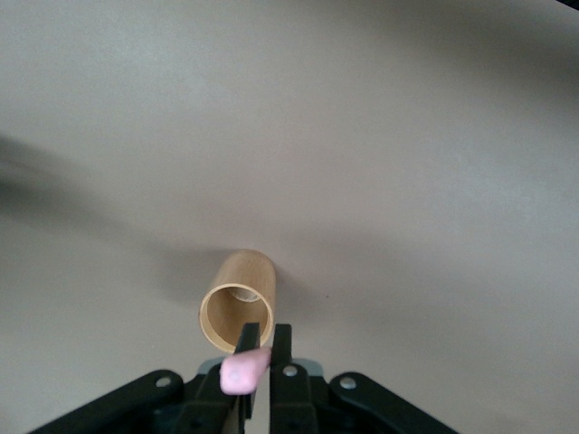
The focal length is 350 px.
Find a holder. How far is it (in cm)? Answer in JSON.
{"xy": [237, 311], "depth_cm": 45.9}
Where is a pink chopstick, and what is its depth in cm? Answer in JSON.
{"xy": [244, 371], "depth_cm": 11.5}
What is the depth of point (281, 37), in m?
0.430
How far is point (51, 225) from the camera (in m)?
0.477
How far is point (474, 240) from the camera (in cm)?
49.2
